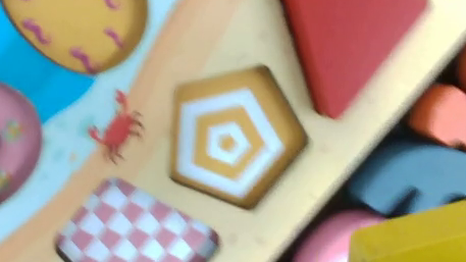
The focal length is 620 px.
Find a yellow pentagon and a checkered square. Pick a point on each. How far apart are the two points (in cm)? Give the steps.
Yellow pentagon: at (239, 134), depth ≈ 15.7 cm
Checkered square: at (137, 250), depth ≈ 16.2 cm
Difference across the image ≈ 4.0 cm
Depth difference = 16.2 - 15.7 = 0.5 cm
Straight-line distance = √(difference across the image² + depth difference²) = √(4.0² + 0.5²) = 4.0 cm
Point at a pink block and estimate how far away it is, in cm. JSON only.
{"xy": [324, 248], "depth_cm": 16.5}
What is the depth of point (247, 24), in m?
0.150
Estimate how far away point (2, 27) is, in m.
0.145
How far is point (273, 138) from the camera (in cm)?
15.8
